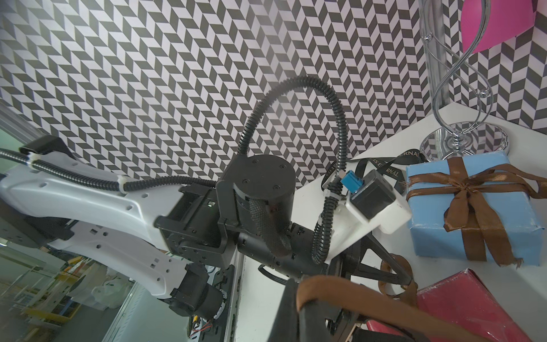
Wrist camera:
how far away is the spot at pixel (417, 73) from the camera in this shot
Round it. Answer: 51 cm
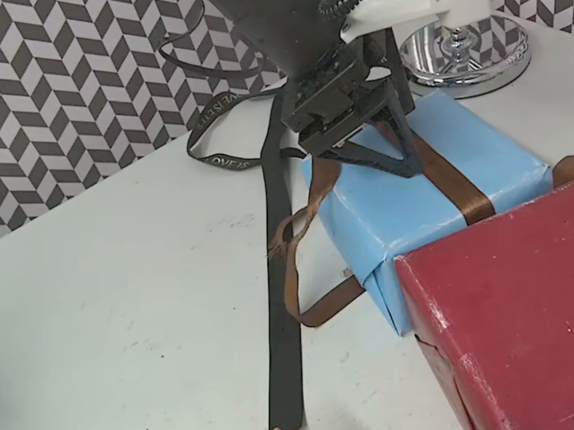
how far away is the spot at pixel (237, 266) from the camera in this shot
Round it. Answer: 49 cm
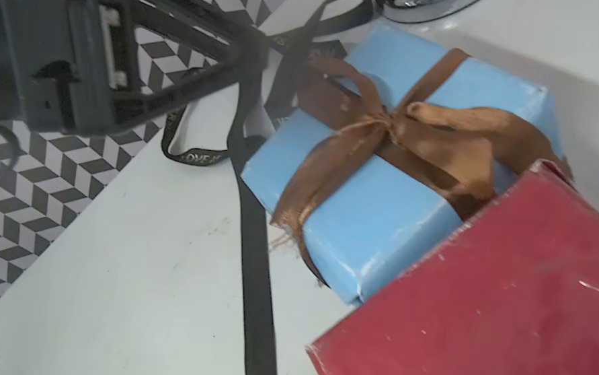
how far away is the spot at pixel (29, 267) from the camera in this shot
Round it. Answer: 56 cm
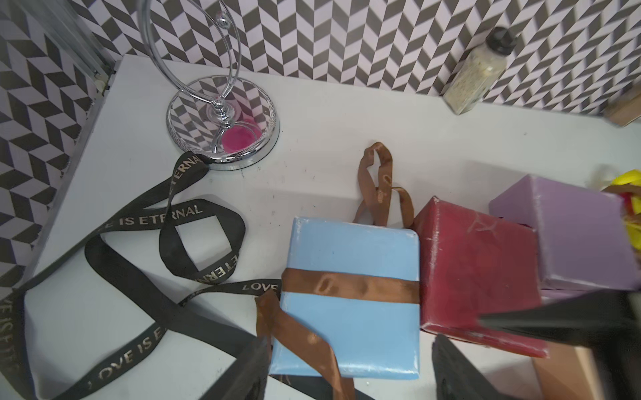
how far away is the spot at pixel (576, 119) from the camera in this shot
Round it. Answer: 49 cm
